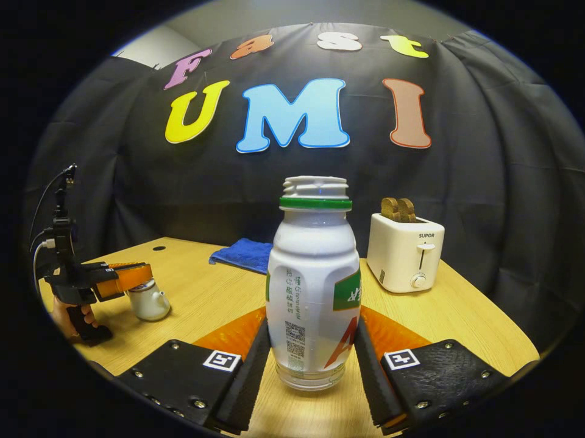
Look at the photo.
camera-to-surface at [377, 94] distance:
46.1cm
depth reading for the surface at [455, 308]:
23.9cm
closer one (the surface at [261, 303], the surface at [244, 86]):
the surface at [261, 303]
